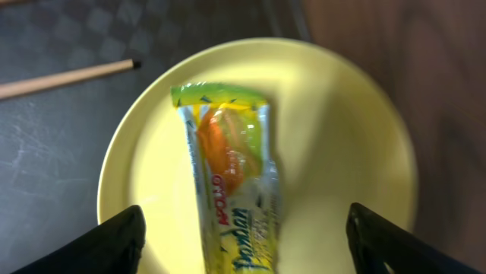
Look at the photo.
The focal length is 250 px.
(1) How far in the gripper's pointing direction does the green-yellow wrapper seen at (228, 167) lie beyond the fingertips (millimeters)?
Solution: Around 58 millimeters
